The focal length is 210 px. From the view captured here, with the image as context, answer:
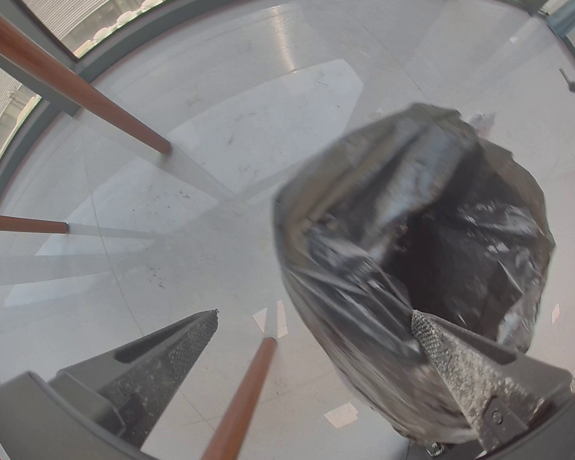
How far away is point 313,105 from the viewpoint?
1.191 feet

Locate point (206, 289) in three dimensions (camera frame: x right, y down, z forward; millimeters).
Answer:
(-146, 107, 355)

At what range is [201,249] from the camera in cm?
35.8

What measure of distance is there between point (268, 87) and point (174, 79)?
9.01 inches

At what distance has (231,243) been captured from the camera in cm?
35.7

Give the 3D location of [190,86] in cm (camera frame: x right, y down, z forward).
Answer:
(-21.8, -30.6, 37.0)

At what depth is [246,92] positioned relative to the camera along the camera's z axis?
367 mm

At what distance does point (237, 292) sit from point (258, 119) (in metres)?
0.32

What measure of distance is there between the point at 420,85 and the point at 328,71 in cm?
22.7

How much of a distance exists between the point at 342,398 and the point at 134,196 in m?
0.58

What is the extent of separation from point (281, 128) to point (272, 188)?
0.389 feet

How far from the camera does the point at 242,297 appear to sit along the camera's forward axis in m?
0.35

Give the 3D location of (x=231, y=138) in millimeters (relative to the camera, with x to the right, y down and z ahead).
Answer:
(-108, -171, 364)

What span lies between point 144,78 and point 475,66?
0.94 meters

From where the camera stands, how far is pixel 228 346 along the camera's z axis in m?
0.35

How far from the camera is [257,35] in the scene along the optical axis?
0.37 metres

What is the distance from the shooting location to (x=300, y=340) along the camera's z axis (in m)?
0.35

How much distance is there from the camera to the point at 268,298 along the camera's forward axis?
1.155 feet
